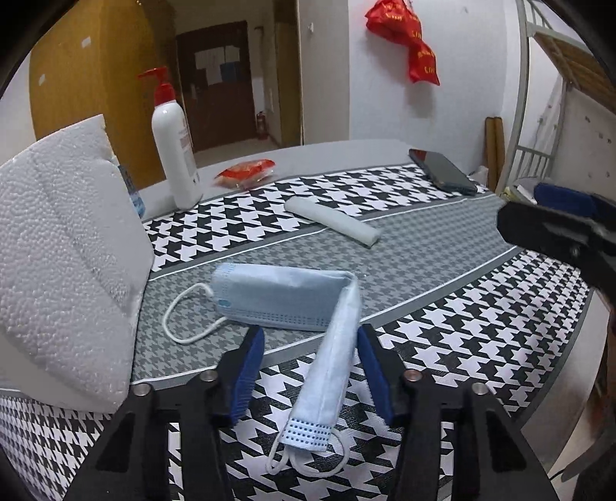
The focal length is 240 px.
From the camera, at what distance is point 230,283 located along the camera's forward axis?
0.139 m

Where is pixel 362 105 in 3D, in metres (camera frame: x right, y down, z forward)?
(0.292, -0.897, 1.062)

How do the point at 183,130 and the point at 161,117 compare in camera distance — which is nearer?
the point at 161,117

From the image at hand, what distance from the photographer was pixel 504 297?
16.1 cm

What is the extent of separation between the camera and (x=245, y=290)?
139 mm

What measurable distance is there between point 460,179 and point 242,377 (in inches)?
15.57

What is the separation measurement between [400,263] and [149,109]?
7.083ft

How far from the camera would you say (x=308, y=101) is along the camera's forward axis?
1.516 meters

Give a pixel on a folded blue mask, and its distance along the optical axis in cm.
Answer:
(285,296), 13.7 cm

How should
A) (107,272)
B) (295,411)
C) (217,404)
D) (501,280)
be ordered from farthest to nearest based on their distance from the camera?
(501,280) → (107,272) → (295,411) → (217,404)

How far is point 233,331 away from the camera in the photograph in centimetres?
15.6

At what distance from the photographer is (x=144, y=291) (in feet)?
0.601

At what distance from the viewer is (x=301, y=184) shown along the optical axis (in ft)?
1.006

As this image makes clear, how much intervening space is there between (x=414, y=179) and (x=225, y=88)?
365.4 centimetres

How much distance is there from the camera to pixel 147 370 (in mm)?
130

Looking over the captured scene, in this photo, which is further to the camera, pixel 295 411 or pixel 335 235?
pixel 335 235

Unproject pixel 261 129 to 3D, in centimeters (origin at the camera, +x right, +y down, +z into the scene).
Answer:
(-73.5, -209.5, 309.1)

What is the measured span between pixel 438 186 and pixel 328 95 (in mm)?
1339
